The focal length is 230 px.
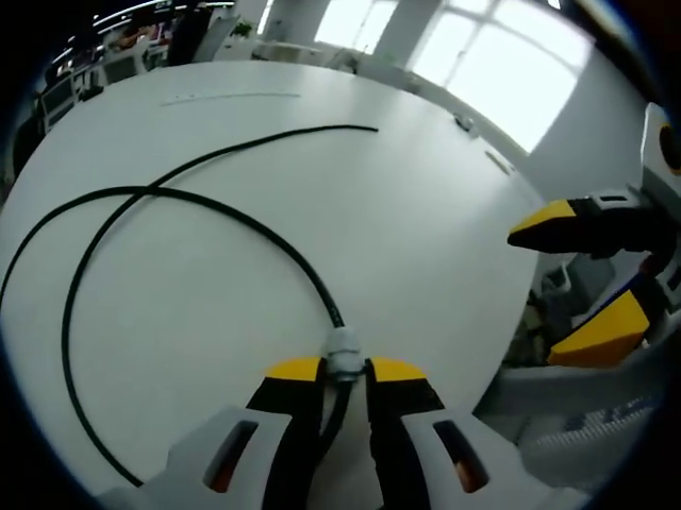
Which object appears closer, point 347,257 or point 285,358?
point 285,358

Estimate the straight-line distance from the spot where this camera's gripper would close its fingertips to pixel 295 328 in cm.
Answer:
3.9

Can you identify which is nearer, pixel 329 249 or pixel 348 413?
pixel 348 413

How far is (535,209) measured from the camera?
2.242 feet

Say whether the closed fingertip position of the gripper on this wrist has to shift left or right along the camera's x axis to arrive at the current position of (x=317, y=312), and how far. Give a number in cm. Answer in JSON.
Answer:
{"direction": "left", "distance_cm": 2.1}

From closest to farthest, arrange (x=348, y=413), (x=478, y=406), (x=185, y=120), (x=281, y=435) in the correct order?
(x=281, y=435)
(x=348, y=413)
(x=478, y=406)
(x=185, y=120)

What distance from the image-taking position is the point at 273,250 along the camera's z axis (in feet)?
0.516

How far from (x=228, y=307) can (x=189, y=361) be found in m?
0.042

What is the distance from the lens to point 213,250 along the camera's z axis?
13.9 cm

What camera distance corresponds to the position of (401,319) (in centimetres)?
16.1

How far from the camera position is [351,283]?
165 mm

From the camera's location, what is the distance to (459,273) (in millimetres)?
218

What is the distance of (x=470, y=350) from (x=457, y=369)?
27 millimetres

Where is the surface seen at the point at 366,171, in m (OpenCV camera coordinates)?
(0.028, -0.107, 0.269)

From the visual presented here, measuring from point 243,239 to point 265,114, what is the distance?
0.257m

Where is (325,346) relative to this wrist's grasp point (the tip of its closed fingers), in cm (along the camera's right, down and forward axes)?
(-1.5, -0.3, 1.4)

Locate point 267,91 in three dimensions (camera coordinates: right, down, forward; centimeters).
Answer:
(-16.2, -34.9, 36.4)

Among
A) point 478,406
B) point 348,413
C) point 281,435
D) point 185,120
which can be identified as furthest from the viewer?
point 185,120

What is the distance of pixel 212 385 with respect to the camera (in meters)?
0.093

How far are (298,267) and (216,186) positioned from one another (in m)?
0.110

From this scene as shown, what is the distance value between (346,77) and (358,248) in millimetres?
1004

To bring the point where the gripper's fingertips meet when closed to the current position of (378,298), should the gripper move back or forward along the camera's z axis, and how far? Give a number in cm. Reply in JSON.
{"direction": "forward", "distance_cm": 5.0}

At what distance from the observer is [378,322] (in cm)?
15.3

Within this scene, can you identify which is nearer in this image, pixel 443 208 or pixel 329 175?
pixel 329 175

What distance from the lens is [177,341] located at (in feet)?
0.318

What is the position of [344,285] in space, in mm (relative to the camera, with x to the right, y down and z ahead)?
(0, 21, 161)

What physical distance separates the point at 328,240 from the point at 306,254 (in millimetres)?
24
